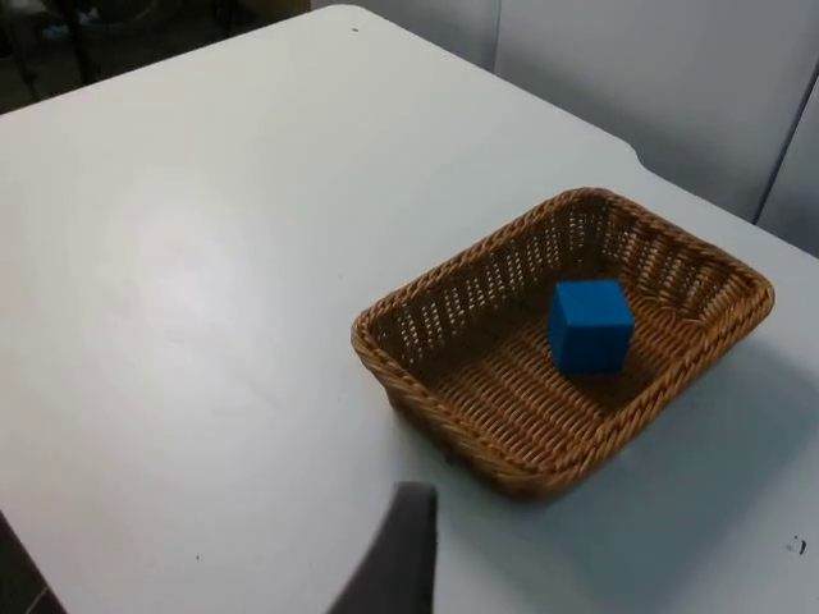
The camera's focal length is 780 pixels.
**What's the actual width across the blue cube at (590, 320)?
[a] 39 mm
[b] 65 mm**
[b] 65 mm

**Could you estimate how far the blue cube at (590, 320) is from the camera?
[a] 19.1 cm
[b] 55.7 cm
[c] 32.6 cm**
[b] 55.7 cm

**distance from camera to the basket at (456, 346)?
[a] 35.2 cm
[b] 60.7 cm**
[b] 60.7 cm

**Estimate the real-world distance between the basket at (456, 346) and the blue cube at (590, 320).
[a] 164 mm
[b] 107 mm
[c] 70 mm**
[b] 107 mm

